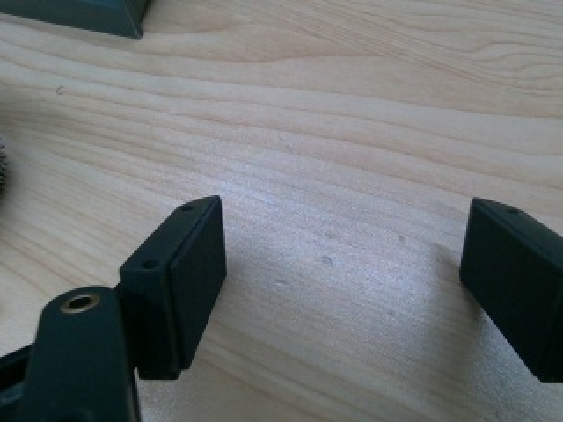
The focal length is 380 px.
> What's the distance to the point at (x=375, y=125) from the camera position?
A. 12.9 cm
B. 25.1 cm
A.
> Need depth of the point at (x=132, y=46) from the camera.
A. 15.5 cm
B. 7.6 cm
A.
> Find the real distance, not the image one, between the point at (x=132, y=46) and the point at (x=361, y=23).
A. 18.3 cm
B. 4.6 cm
C. 2.3 cm
D. 9.2 cm
D.
> what depth is the point at (x=403, y=80) at
A. 8.5 cm
B. 5.3 cm
C. 13.8 cm
D. 22.4 cm
C.
> Between the point at (x=393, y=303) and the point at (x=361, y=23), which is further from where the shot was taken?
A. the point at (x=361, y=23)
B. the point at (x=393, y=303)
A.
> How far does the camera sit from the point at (x=354, y=340)?
A. 9.7 cm
B. 5.2 cm
C. 18.0 cm
D. 2.8 cm
A.
> How far off is the point at (x=375, y=125) from the point at (x=403, y=80)?
A. 1.2 cm
B. 0.6 cm
C. 2.5 cm
C.
> What is the distance between the camera and the point at (x=470, y=324)?
A. 9.6 cm
B. 18.8 cm
A.
